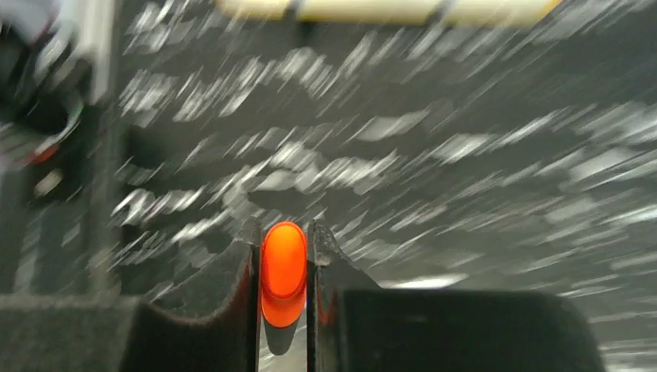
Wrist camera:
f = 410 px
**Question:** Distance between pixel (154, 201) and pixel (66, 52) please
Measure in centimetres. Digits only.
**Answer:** 23.3

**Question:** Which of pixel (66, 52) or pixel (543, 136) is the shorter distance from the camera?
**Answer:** pixel (543, 136)

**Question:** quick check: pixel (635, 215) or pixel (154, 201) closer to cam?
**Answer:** pixel (635, 215)

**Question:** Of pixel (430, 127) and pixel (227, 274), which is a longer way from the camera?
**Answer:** pixel (430, 127)

